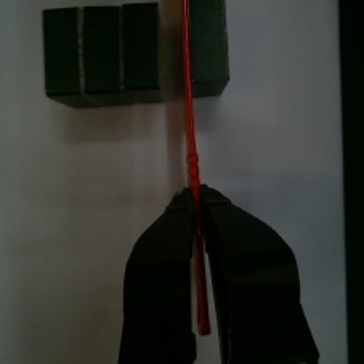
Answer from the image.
Input: Is the block at (100, 53) more than 1 inch in width? (yes/no)
Output: No.
